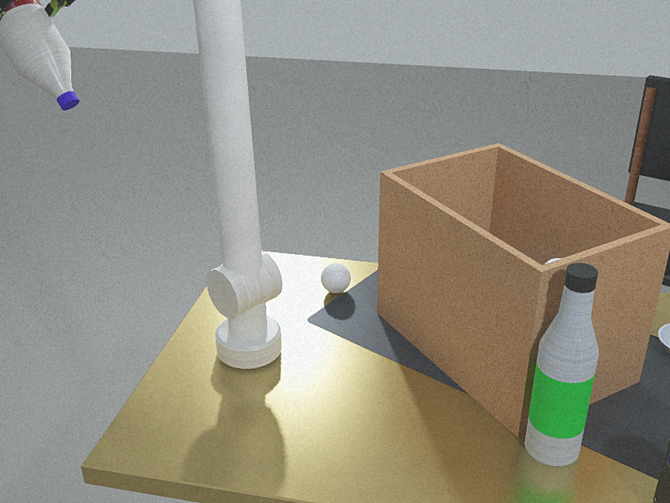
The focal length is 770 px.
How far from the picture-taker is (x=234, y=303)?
3.109 feet

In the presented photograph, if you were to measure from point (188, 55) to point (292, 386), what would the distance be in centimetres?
506.7

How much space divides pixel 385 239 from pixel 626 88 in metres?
4.380

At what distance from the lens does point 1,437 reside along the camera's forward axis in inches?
84.32

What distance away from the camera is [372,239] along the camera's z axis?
10.326ft

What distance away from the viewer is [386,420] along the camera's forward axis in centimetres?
91.4

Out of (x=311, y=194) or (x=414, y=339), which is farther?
(x=311, y=194)

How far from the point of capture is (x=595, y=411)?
0.925m

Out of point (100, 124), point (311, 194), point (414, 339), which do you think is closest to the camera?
point (414, 339)

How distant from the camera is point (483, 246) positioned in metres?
0.853

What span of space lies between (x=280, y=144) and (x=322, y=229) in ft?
3.301

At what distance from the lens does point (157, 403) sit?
0.943 metres

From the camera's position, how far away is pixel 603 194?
0.943 m

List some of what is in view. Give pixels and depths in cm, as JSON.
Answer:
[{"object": "ball", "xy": [335, 277], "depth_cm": 113.3}]

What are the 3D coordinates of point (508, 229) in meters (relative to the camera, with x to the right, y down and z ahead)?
(0.249, -0.032, 1.107)

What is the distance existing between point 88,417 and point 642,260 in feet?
5.814

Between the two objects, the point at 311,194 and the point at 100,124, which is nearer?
the point at 311,194

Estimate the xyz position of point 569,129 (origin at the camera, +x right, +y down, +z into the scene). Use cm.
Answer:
(129.5, -67.2, 425.7)
